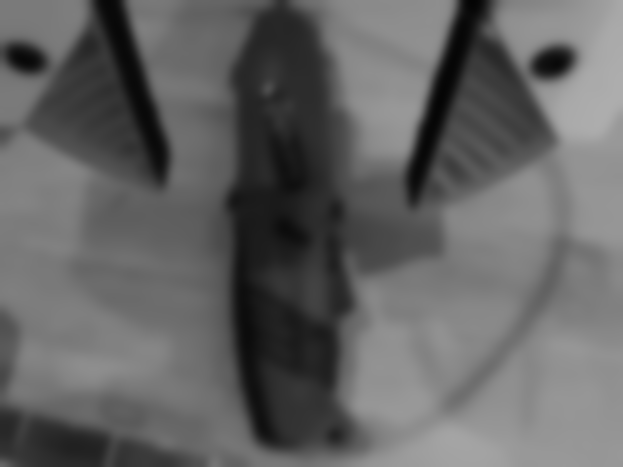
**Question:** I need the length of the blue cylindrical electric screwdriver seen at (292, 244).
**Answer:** ~0.201m

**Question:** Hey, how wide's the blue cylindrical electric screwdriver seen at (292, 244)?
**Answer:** ~0.048m

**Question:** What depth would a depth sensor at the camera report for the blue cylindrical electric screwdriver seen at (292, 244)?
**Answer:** ~0.252m

